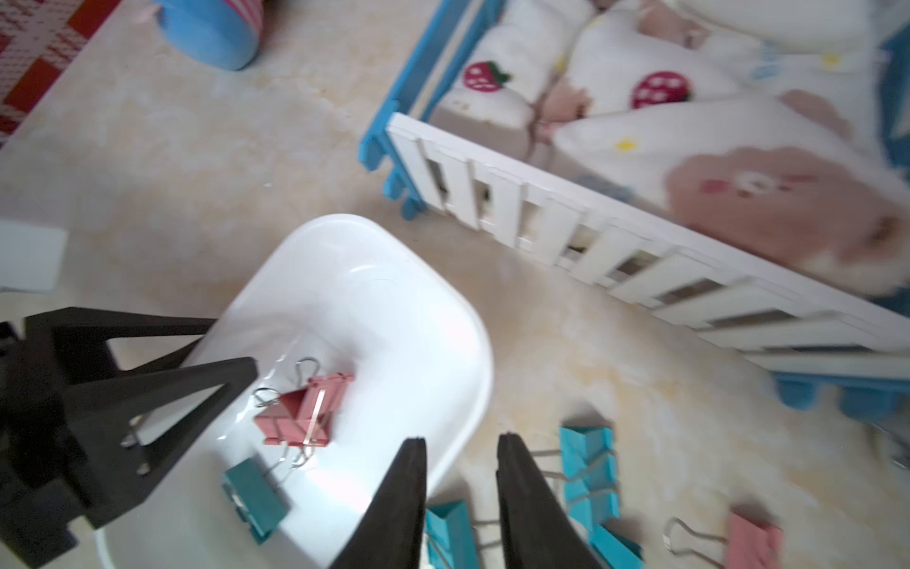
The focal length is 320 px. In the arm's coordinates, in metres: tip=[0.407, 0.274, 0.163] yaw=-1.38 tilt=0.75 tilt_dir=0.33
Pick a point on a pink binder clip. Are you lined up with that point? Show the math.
Pink binder clip: pixel (753, 542)
Spot straight below the gripper: (477, 424)
Gap right in the image ≈ 0.159 m
Gap up in the image ≈ -0.062 m
Image right, in the arm's axes = (cos(yaw), sin(yaw)) = (cos(-1.38), sin(-1.38)) = (0.190, -0.982)
Image up, in the arm's axes = (-sin(yaw), cos(yaw)) = (0.982, 0.190)
Move = gap right × image right + gap up × image up = 0.159 × (0.190, -0.982) + (-0.062) × (0.982, 0.190) = (-0.031, -0.168) m
Target = tip + move = (0.407, 0.274) + (-0.031, -0.168) = (0.376, 0.106) m
Distance to move = √((-0.031)² + (-0.168)²) = 0.171 m
Lined up (within 0.02 m)? 0.171 ≥ 0.02, so no
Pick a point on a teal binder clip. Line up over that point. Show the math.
Teal binder clip: pixel (586, 445)
Spot straight below the gripper: (477, 424)
Gap right in the image ≈ 0.066 m
Gap up in the image ≈ -0.015 m
Image right, in the arm's axes = (cos(yaw), sin(yaw)) = (cos(-1.38), sin(-1.38)) = (0.190, -0.982)
Image up, in the arm's axes = (-sin(yaw), cos(yaw)) = (0.982, 0.190)
Move = gap right × image right + gap up × image up = 0.066 × (0.190, -0.982) + (-0.015) × (0.982, 0.190) = (-0.002, -0.068) m
Target = tip + move = (0.407, 0.274) + (-0.002, -0.068) = (0.405, 0.206) m
Distance to move = √((-0.002)² + (-0.068)²) = 0.068 m
Lined up to begin with (within 0.02 m)? 0.068 ≥ 0.02, so no
